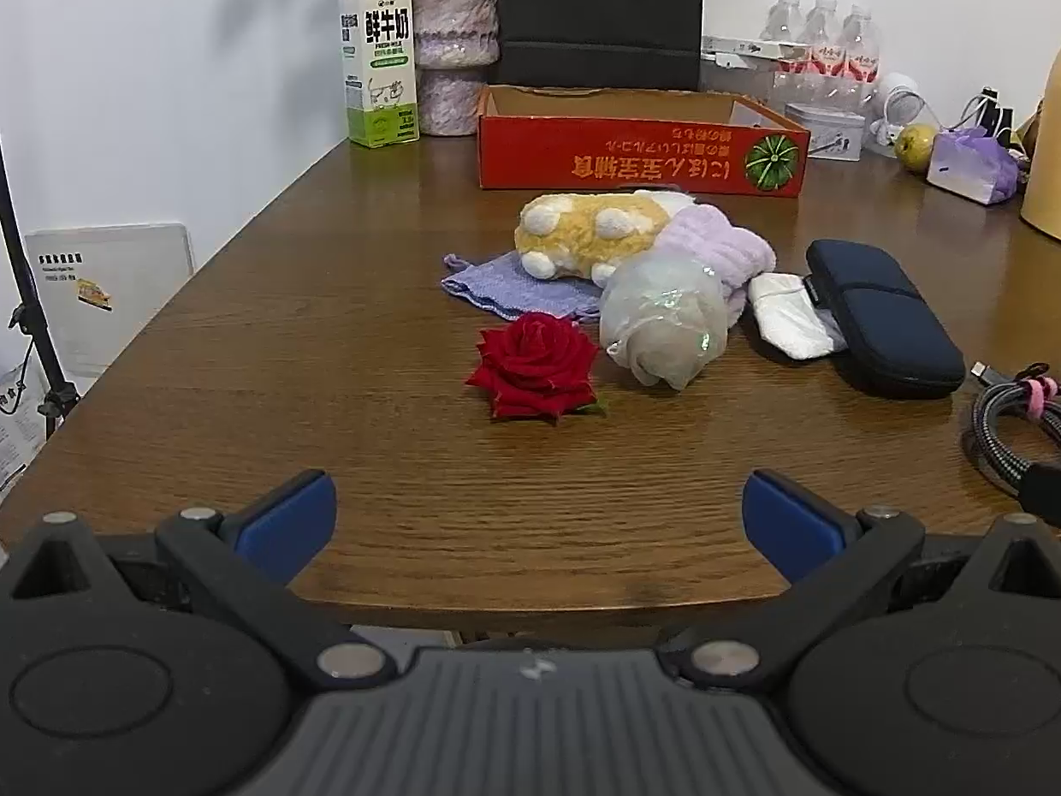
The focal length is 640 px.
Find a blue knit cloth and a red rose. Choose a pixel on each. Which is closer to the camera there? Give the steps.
Blue knit cloth: pixel (497, 283), depth ≈ 39.8 cm
Red rose: pixel (536, 364), depth ≈ 28.2 cm
Compare the depths: 28.2 < 39.8
Closer to the camera: red rose
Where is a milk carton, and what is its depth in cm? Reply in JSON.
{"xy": [377, 60], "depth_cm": 72.4}
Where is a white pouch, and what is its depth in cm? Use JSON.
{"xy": [791, 316], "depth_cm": 34.9}
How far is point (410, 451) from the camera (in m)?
0.270
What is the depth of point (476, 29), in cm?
75.2
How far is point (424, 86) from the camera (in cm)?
79.7
